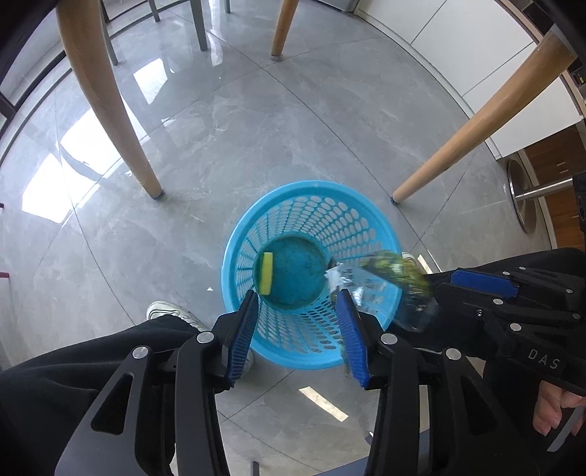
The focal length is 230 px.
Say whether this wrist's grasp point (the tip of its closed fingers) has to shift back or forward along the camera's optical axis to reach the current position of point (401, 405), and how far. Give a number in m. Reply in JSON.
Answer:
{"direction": "back", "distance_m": 0.082}

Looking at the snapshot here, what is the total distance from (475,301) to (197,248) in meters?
0.535

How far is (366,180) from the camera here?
614 millimetres

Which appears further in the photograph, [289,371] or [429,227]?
[429,227]

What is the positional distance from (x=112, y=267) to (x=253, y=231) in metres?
0.453

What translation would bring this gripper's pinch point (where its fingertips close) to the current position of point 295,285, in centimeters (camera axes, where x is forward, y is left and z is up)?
(40.9, 0.2, -6.9)

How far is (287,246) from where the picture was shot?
54.7cm

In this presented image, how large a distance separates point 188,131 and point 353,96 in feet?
1.812

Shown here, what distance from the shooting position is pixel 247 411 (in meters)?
0.472

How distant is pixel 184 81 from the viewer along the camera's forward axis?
1.788 ft

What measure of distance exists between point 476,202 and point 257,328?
96.1 cm

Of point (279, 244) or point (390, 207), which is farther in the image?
point (390, 207)

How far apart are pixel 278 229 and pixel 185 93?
1.818 ft

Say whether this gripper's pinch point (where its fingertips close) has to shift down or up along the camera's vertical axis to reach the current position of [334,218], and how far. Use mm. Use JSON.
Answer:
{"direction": "up", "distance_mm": 78}

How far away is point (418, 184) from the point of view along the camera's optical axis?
0.482 m

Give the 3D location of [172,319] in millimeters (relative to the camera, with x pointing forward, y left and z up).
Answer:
(358, 233, -144)

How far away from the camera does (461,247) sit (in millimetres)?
668

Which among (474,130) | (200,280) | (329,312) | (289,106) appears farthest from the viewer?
(289,106)

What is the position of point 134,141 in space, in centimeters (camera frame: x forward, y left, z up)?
(27.2, 26.7, 16.6)

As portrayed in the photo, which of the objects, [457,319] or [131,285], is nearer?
[457,319]

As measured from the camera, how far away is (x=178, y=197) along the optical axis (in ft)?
1.676

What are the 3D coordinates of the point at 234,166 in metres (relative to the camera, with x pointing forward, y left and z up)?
(0.548, 0.163, 0.198)

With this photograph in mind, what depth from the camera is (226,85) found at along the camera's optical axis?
57.0 centimetres

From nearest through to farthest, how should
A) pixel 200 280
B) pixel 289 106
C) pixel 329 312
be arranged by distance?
pixel 329 312, pixel 200 280, pixel 289 106

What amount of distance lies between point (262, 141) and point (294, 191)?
34.1cm

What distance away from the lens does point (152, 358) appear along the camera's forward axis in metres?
0.063

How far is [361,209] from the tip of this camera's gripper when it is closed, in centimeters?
24.4
